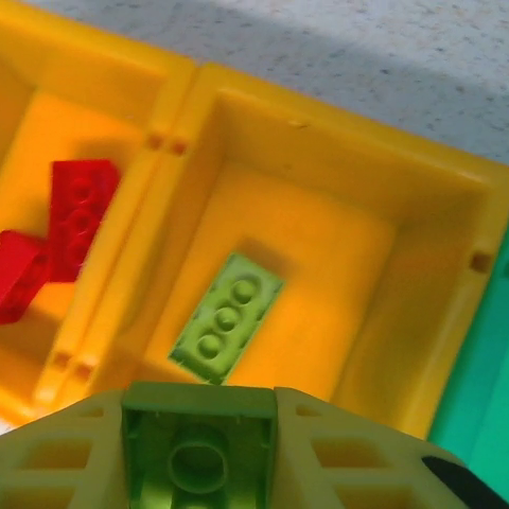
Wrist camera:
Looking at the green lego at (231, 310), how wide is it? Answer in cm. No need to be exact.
Approx. 3 cm.

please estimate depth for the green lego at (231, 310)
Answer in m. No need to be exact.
Approx. 0.21 m.

